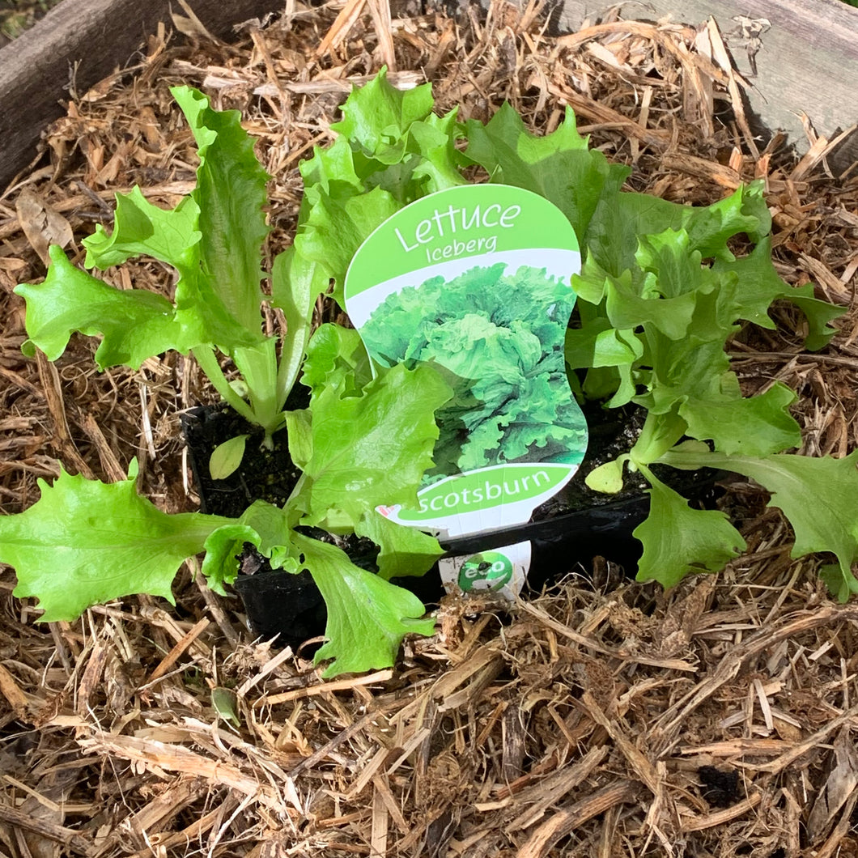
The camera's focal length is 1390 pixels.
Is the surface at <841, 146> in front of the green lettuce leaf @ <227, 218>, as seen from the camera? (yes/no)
no
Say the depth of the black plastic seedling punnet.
38.9 centimeters
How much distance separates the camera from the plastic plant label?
35.5 centimeters
